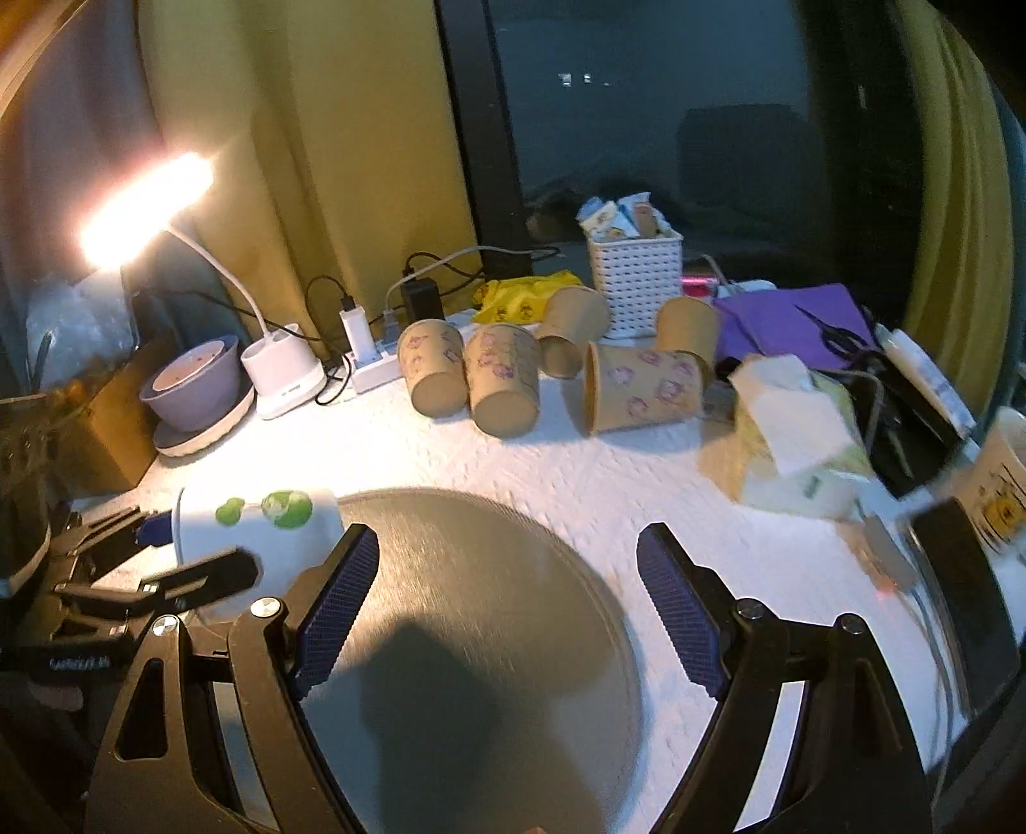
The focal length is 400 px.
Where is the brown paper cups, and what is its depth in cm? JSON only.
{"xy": [499, 378], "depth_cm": 30.2}
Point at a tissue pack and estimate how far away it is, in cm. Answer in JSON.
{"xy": [795, 435], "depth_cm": 18.9}
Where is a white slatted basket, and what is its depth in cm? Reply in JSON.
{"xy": [635, 281], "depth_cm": 39.1}
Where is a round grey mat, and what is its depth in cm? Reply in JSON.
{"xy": [487, 577], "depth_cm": 22.1}
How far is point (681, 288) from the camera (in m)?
0.397
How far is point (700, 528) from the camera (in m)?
0.220
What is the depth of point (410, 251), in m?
0.438
